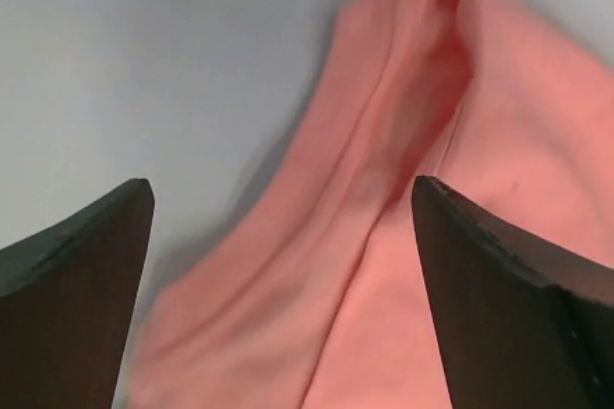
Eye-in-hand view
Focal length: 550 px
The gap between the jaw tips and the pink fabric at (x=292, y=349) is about 103 millimetres.
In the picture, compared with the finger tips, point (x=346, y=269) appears lower.
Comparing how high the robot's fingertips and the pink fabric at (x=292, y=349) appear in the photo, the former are higher.
